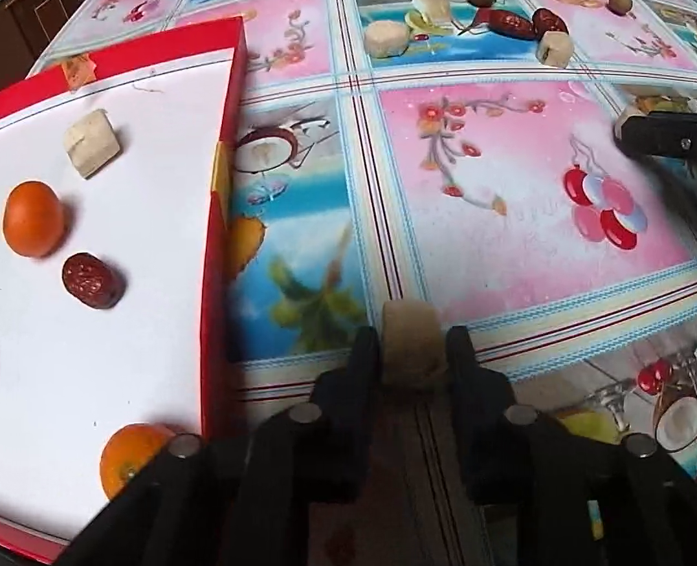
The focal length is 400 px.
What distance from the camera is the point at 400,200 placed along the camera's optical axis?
14.9 centimetres

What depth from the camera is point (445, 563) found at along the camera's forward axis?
0.306ft

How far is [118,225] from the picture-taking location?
0.150m

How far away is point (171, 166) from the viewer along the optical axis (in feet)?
0.535

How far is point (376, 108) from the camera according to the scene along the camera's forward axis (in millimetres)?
173

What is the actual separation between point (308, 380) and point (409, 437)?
0.036 metres

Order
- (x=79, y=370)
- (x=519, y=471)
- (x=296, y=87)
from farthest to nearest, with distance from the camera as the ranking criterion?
1. (x=296, y=87)
2. (x=79, y=370)
3. (x=519, y=471)

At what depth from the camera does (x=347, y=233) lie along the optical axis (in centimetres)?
14.6

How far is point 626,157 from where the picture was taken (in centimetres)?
14.9

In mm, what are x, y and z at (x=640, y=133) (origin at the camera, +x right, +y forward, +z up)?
(128, 132, 64)

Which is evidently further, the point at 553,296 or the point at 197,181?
the point at 197,181

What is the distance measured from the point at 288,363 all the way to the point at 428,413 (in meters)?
0.046

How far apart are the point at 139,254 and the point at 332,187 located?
0.083 metres

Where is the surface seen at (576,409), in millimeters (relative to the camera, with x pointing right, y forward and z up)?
(71, 107, -43)

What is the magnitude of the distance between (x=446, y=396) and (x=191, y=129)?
16.2cm

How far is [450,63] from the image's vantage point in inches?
7.33

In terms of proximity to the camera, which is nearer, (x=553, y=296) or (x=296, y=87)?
(x=553, y=296)

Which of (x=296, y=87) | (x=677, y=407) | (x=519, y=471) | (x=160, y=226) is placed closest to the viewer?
(x=519, y=471)

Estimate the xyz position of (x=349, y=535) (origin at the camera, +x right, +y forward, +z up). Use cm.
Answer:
(-0.3, 10.1, -7.5)

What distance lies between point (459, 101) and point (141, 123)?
16.6 cm

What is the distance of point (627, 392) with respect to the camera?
0.348 ft

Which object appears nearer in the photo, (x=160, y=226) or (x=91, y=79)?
(x=160, y=226)

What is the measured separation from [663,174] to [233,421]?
0.213 m
